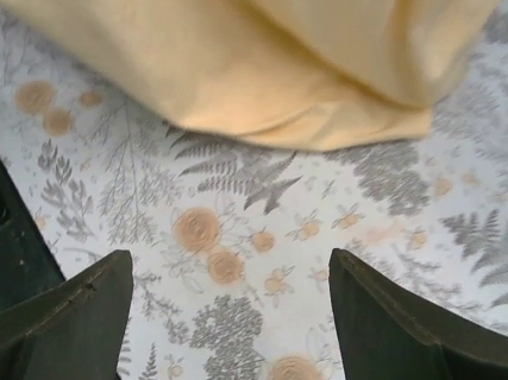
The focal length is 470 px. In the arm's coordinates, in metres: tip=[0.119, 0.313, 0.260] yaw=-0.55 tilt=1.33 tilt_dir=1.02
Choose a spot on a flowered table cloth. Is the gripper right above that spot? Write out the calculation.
Flowered table cloth: pixel (487, 216)
Spot straight below the gripper: (233, 362)
Offset right in the picture ≈ 0.226 m
Offset up in the picture ≈ 0.123 m
Picture right, in the arm's axes = (cos(yaw), sin(yaw)) = (cos(-0.55), sin(-0.55)) = (0.853, -0.523)
Picture up, in the arm's axes = (-sin(yaw), cos(yaw)) = (0.523, 0.853)
Move = offset right · picture right + offset up · picture up = 0.226 · (0.853, -0.523) + 0.123 · (0.523, 0.853) = (0.257, -0.013) m
New position = tip + move = (0.119, 0.313) + (0.257, -0.013) = (0.376, 0.300) m
Distance to move = √(0.257² + (-0.013)²) = 0.257 m
Lined up (within 0.02 m)? 0.257 ≥ 0.02, so no
